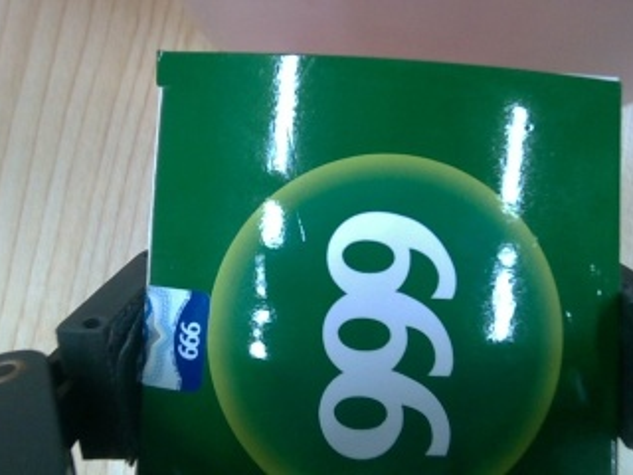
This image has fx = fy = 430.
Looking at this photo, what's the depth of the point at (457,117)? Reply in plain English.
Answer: In this image, the depth of the point at (457,117) is roughly 7.1 centimetres.
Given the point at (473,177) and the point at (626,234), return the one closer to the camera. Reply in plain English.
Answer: Of the point at (473,177) and the point at (626,234), the shallower in depth is the point at (473,177).
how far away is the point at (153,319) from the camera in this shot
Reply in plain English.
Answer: The point at (153,319) lies at roughly 7.2 centimetres from the camera.
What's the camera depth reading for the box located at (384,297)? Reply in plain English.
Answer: The photo places the box located at (384,297) at a depth of 7.0 centimetres.
